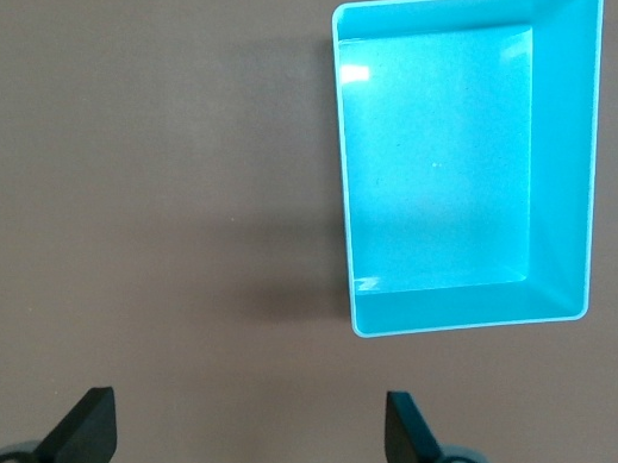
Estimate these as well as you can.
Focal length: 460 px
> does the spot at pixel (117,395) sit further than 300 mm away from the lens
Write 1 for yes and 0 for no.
1
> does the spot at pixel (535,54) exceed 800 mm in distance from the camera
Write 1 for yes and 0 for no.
0
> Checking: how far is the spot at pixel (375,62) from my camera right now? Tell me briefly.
About 516 mm from the camera.
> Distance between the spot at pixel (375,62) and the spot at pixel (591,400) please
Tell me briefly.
Just about 508 mm.
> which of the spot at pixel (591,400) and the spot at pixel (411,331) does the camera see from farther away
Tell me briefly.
the spot at pixel (591,400)
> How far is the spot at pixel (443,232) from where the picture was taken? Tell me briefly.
Looks like 556 mm.
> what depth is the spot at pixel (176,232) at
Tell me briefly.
It's roughly 543 mm from the lens.
